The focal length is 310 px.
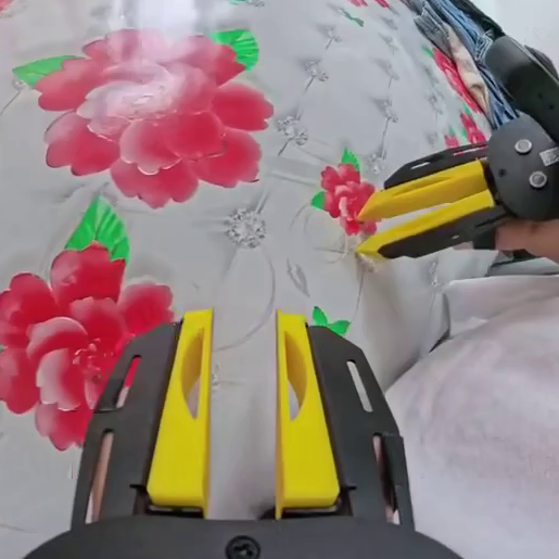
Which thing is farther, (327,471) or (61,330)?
(61,330)

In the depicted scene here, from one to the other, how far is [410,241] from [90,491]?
0.733 feet

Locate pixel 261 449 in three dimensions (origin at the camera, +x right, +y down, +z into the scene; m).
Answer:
(-0.011, 0.113, 0.183)

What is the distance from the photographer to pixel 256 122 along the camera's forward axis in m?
0.23

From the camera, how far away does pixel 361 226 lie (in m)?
0.26

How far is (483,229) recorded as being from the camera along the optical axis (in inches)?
7.29

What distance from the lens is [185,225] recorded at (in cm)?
19.0

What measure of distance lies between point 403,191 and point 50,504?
12.70 inches

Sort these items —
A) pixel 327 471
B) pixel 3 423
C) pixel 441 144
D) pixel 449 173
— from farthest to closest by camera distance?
pixel 441 144 > pixel 449 173 > pixel 3 423 > pixel 327 471

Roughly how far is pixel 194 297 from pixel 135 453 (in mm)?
129

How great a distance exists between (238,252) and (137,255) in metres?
0.07

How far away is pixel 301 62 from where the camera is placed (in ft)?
0.92

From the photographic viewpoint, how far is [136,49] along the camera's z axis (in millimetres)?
196

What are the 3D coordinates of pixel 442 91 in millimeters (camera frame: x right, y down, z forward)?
(302, -347, 464)

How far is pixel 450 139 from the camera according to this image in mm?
420

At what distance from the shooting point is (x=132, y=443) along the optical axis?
0.204 ft

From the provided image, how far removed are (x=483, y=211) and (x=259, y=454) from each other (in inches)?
8.81

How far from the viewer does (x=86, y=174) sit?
0.538ft

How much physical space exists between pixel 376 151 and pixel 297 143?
0.10 metres

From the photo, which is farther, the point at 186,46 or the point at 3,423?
the point at 186,46

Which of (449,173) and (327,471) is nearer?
(327,471)

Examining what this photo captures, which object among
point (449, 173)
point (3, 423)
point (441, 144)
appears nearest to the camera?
point (3, 423)

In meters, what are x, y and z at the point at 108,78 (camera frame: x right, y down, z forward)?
(-0.123, -0.156, 0.181)
